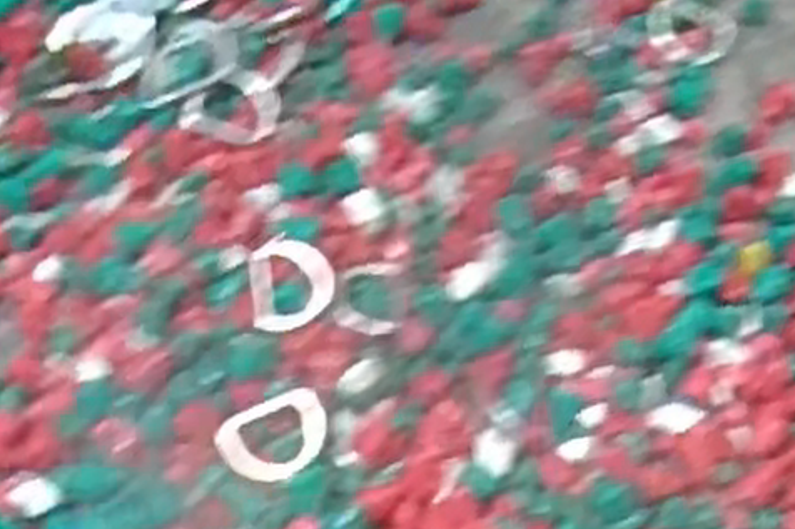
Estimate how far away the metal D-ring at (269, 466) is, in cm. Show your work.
Opposite edges: (223, 463), (328, 414)
Physical span ≈ 3.9 cm
Apparent span = √((328 − 223)² + (463 − 414)²) = 116 px
Focal length ≈ 1320 px
Depth = focal length × physical span ÷ apparent span = 1320 × 3.9 ÷ 116 = 44.4 cm
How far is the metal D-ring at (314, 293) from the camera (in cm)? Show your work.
Opposite edges: (283, 237), (283, 333)
Physical span ≈ 3.4 cm
Apparent span = 333 − 237 = 96 px
Depth = focal length × physical span ÷ apparent span = 1320 × 3.4 ÷ 96 = 46.8 cm
